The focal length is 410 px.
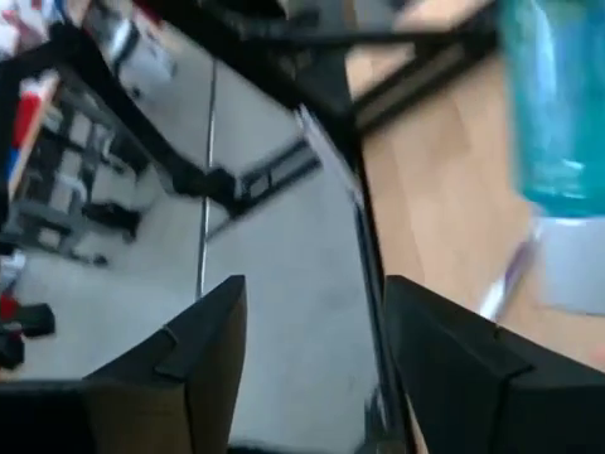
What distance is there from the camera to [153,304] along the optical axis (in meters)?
2.734

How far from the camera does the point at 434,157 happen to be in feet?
1.663

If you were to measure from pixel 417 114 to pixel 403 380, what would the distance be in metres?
0.509

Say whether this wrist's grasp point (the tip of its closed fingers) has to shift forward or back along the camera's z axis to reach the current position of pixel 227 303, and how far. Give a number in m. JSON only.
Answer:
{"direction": "back", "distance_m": 0.025}

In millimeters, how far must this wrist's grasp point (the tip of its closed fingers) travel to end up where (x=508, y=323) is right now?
334

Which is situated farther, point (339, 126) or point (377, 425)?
point (339, 126)

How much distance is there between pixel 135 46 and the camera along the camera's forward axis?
155.29 inches

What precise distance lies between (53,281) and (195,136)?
2716mm

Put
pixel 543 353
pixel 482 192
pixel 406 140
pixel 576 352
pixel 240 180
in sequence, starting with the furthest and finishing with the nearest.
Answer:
pixel 240 180
pixel 406 140
pixel 482 192
pixel 576 352
pixel 543 353

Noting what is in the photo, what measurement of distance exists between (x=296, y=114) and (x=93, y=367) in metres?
3.235

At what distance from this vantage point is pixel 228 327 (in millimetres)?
80

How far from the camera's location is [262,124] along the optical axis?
2591 mm

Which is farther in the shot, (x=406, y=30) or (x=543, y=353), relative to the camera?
(x=406, y=30)

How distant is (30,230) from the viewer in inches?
131.26

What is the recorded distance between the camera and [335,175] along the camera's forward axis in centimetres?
56.4

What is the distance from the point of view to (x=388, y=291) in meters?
0.104

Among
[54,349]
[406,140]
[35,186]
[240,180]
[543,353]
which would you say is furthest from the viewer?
[54,349]

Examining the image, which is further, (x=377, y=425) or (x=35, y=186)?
(x=35, y=186)

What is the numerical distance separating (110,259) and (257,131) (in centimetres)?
204.3

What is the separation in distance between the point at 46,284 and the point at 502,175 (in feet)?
17.430

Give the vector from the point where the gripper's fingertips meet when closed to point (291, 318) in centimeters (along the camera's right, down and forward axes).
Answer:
(-5.0, 34.6, 152.4)

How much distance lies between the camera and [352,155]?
1.965 feet

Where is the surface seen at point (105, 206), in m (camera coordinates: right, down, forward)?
(-1.665, -0.176, 3.358)

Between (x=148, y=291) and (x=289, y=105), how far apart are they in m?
2.645

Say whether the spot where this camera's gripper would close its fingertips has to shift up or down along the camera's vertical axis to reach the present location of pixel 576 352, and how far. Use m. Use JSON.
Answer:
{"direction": "down", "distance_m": 0.083}

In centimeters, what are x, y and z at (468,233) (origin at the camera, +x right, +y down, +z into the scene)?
(17.4, 0.7, 43.9)

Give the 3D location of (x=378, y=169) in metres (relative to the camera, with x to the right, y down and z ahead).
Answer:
(0.103, -0.079, 0.565)
